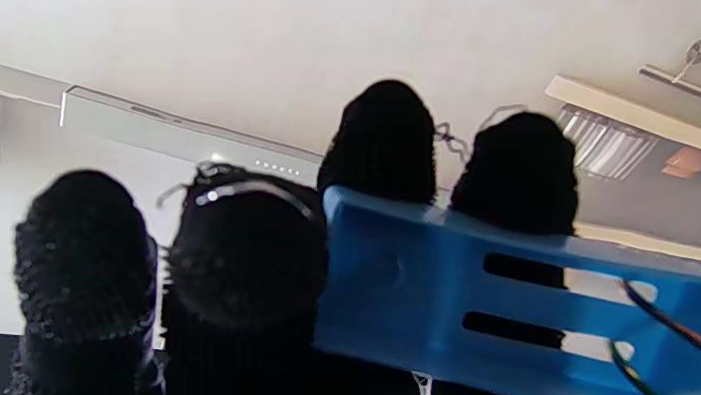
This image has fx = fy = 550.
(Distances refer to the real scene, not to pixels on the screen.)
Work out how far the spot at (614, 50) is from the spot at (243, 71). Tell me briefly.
Somewhere around 44.6 cm.
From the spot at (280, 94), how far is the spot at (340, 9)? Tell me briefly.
I get 12.4 cm.
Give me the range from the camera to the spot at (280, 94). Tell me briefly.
The spot at (280, 94) sits about 66.8 cm away.
